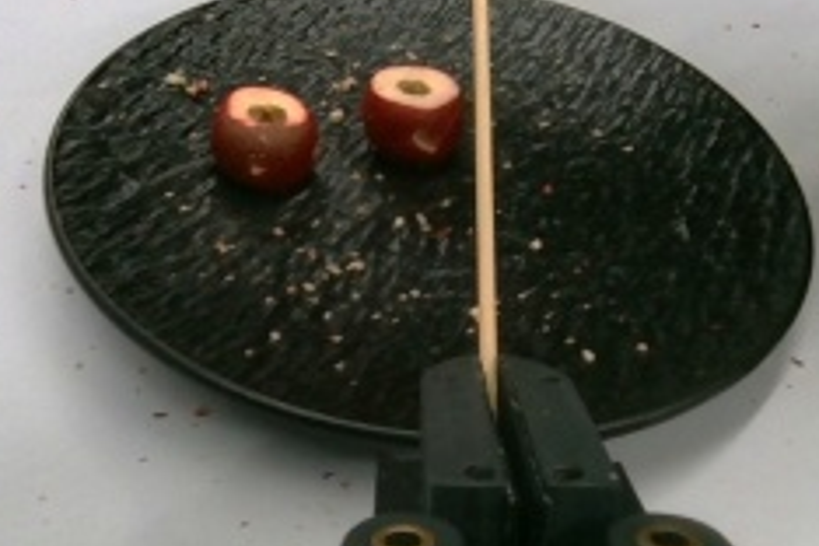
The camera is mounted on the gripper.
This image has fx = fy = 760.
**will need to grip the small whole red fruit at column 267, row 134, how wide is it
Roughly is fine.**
1 inch

